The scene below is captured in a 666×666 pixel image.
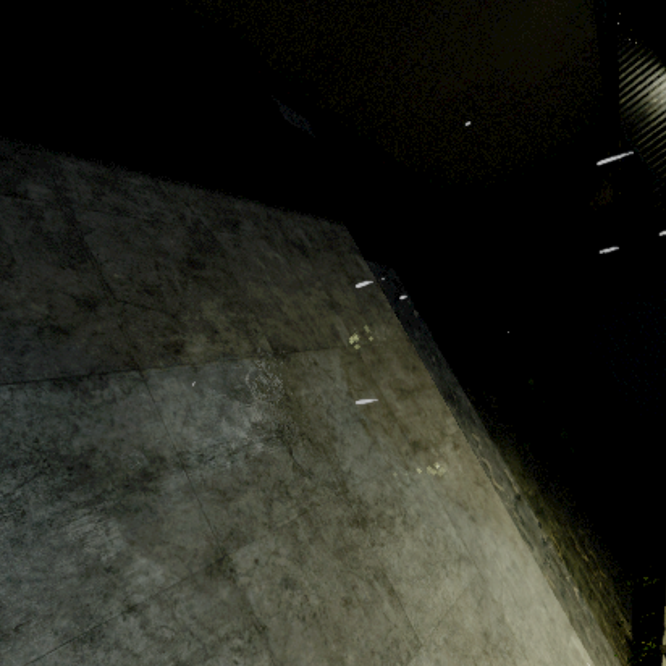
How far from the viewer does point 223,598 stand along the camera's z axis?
9.20 ft

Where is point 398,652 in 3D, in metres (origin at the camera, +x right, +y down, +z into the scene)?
(0.46, 2.23, 3.43)

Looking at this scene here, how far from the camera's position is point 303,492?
367 centimetres

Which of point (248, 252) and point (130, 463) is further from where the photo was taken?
point (248, 252)

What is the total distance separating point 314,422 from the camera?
13.7 ft

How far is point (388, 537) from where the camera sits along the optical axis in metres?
4.03

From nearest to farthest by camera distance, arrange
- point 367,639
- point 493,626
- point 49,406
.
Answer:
point 49,406, point 367,639, point 493,626

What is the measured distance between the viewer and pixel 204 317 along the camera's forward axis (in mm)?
3979

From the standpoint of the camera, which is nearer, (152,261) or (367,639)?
(367,639)

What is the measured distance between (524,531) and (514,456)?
5.46ft

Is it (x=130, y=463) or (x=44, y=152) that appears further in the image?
(x=44, y=152)

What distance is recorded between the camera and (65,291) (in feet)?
10.7

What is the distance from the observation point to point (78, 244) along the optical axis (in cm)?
353

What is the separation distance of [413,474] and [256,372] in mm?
1850

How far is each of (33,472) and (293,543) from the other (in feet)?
5.22

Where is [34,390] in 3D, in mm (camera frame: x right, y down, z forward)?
(-1523, 307, 2774)

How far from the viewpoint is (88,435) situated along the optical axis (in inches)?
111

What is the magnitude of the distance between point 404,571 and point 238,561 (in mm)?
1565

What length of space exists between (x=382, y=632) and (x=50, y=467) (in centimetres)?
237

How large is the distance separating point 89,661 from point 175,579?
1.74 ft

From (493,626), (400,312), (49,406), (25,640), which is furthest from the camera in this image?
(400,312)

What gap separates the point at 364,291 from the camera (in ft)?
20.3

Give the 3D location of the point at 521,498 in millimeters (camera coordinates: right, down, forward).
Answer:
(2947, 2593, 7693)
